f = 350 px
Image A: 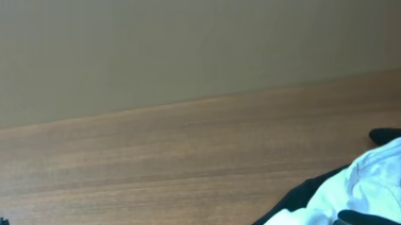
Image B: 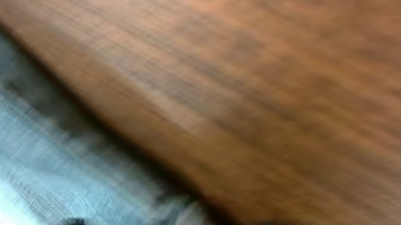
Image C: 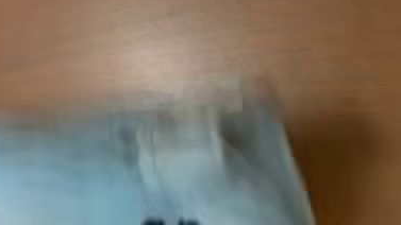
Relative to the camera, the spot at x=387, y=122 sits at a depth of 12.0 centimeters.
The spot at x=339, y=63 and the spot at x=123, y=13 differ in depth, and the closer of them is the spot at x=339, y=63.
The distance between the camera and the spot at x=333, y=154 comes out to 12.9 centimeters.
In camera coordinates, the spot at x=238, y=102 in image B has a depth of 9.3 centimeters.
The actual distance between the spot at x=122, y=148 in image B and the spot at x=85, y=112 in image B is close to 1.8 centimeters.
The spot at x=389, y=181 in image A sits 34.8 centimeters from the camera.
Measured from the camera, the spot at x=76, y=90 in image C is 19.9 centimeters away.
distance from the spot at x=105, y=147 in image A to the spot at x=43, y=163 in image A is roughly 9.9 centimeters
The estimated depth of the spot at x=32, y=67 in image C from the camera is 22.2 centimeters.
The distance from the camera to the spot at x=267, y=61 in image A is 60.0 centimeters.
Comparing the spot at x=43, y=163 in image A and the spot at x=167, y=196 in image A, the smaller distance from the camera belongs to the spot at x=167, y=196 in image A.
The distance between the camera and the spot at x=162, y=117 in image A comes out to 59.7 centimeters.
